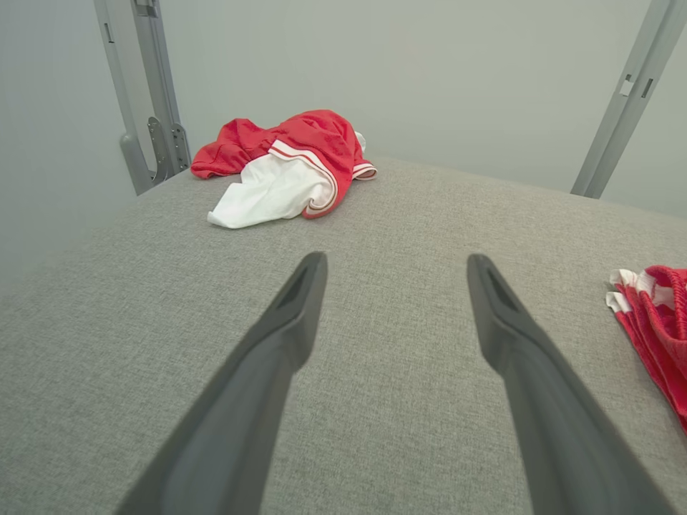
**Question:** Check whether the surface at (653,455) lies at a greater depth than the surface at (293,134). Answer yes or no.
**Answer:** No

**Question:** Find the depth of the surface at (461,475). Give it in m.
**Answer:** 0.175

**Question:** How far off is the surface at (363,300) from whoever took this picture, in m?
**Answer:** 0.257

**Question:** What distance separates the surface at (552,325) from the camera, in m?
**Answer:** 0.238

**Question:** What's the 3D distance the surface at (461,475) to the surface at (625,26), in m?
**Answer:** 0.768

